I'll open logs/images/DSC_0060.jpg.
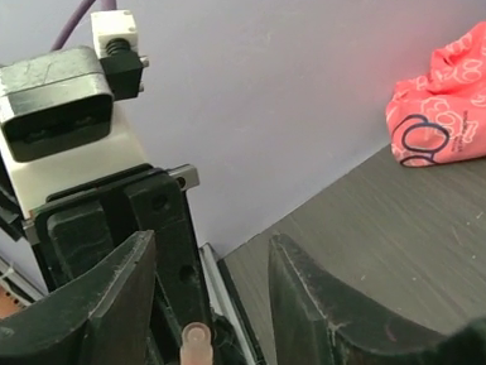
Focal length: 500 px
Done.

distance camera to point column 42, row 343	2.4 in
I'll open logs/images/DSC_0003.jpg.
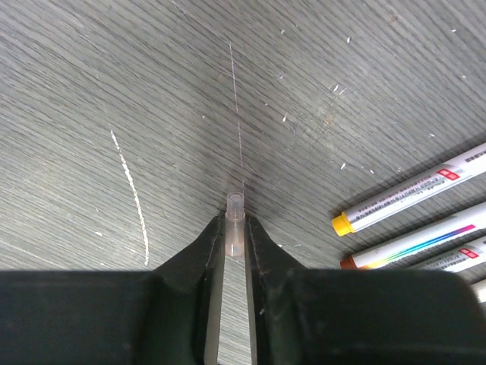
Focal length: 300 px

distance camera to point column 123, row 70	4.5 in
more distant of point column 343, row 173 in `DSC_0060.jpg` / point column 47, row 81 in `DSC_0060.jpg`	Point column 343, row 173 in `DSC_0060.jpg`
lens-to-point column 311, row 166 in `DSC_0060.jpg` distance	35.7 in
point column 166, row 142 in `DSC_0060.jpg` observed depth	32.2 in
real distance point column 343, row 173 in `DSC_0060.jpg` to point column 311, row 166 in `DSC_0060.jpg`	2.3 in
